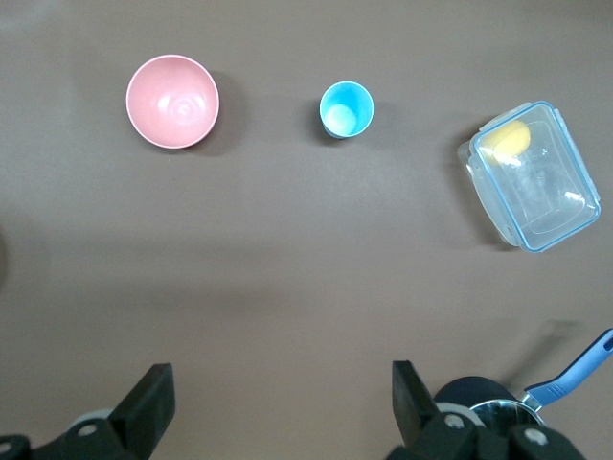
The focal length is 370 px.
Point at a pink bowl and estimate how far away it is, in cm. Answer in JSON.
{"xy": [172, 100], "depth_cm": 58.2}
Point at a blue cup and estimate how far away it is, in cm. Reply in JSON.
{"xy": [345, 107], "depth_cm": 59.2}
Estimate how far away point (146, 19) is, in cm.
58.2
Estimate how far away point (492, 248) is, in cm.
62.4
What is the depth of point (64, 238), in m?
0.603
